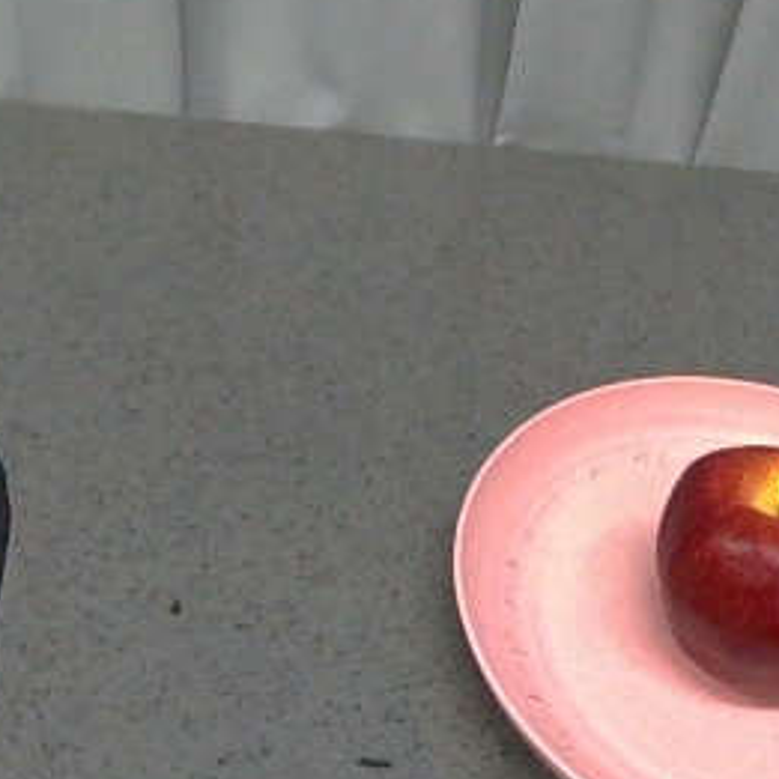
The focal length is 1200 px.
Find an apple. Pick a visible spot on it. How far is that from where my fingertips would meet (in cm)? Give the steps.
Where the fingertips would meet: pixel (504, 476), depth ≈ 10.2 cm
Apple: pixel (774, 538), depth ≈ 38.6 cm
Ahead = object depth − fingertip depth = 38.6 − 10.2 = 28.4 cm
Right of the fingertips ≈ 11.7 cm
Down from the fingertips ≈ 7.2 cm
Distance = √(ahead² + right² + down²) = √(28.4² + 11.7² + 7.2²) = 31.5 cm
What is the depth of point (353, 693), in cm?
41.7
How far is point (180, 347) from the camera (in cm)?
57.8
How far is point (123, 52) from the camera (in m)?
0.764
